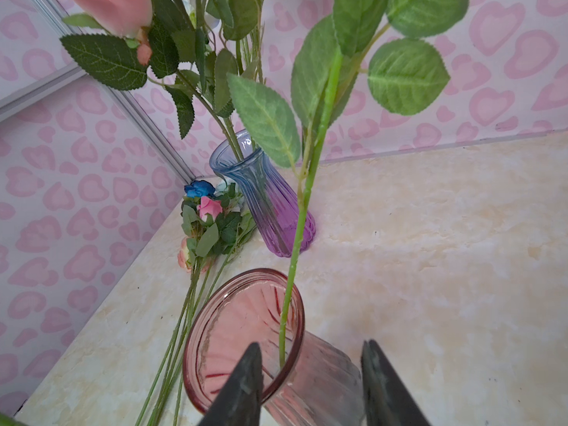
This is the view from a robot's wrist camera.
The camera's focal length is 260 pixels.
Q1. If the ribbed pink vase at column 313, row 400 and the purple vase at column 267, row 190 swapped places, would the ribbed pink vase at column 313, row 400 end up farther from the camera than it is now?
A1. yes

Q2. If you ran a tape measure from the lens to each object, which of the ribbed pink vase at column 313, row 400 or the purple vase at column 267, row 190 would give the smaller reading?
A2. the ribbed pink vase

